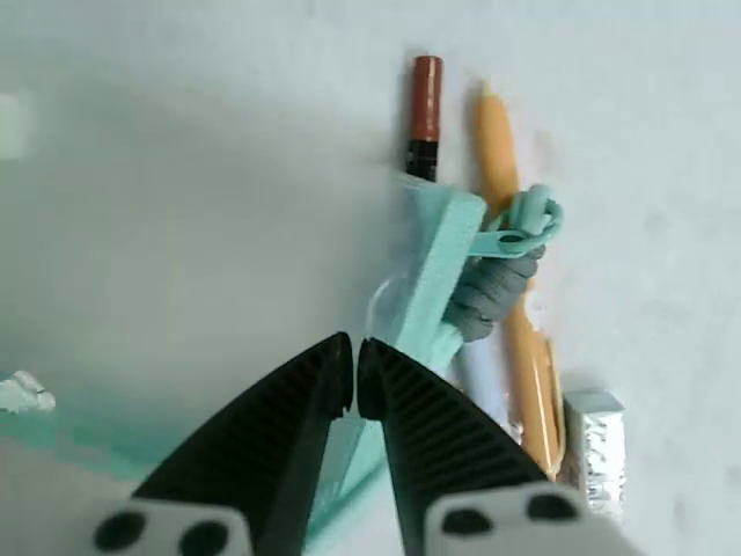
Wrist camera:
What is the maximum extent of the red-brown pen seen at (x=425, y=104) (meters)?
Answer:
It measures roughly 0.038 meters.
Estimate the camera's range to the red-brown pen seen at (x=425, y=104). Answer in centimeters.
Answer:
About 16.6 centimeters.
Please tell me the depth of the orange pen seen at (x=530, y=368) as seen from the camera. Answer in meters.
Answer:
Its depth is about 0.179 meters.
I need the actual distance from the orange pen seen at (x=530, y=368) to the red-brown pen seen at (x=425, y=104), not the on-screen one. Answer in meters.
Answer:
Estimated: 0.095 meters.
